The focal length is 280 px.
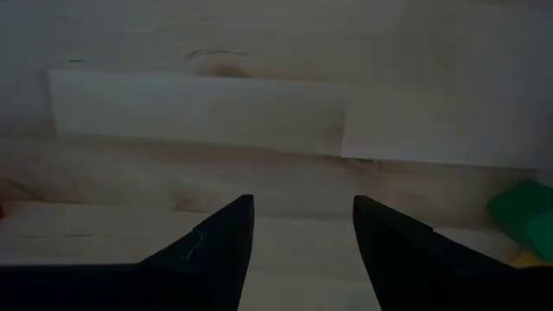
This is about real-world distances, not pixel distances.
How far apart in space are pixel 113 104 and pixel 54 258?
0.442 ft

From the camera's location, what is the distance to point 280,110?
0.581ft

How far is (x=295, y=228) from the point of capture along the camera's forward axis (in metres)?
0.198

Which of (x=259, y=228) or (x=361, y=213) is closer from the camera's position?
(x=361, y=213)

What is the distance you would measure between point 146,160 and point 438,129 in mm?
192

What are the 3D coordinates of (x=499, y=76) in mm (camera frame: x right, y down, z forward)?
(131, -48, 166)

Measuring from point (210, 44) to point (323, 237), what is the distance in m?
0.147

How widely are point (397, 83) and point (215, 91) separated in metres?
0.112

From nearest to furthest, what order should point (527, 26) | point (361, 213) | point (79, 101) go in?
1. point (361, 213)
2. point (527, 26)
3. point (79, 101)

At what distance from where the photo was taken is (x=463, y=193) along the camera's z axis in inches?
7.32

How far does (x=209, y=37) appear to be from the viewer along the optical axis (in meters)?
0.168

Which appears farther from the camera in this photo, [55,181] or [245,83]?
[55,181]

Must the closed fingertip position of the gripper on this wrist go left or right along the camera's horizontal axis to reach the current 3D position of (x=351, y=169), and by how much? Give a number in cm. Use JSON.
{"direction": "right", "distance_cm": 3.7}

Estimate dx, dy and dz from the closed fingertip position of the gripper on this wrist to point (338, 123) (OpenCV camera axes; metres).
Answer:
(0.026, -0.040, 0.068)

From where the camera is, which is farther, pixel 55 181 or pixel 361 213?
pixel 55 181

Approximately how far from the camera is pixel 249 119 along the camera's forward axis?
0.589 feet

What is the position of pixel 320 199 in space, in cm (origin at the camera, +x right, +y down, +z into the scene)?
(2.8, 2.9, 19.2)

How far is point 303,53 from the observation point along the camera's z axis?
168mm

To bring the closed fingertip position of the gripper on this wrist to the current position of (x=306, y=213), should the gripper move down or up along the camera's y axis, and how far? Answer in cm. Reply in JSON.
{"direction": "down", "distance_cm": 2.1}

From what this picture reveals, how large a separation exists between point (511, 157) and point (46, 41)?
0.303 metres

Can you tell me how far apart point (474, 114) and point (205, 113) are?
0.169m

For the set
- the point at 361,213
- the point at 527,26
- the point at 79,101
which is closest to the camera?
the point at 361,213

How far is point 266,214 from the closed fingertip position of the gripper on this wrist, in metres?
0.092

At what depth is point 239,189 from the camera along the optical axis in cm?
19.2

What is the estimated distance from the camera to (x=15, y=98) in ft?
0.599

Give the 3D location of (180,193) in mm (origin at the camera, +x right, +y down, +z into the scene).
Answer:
(-69, 25, 195)

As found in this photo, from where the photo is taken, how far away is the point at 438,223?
0.631 ft
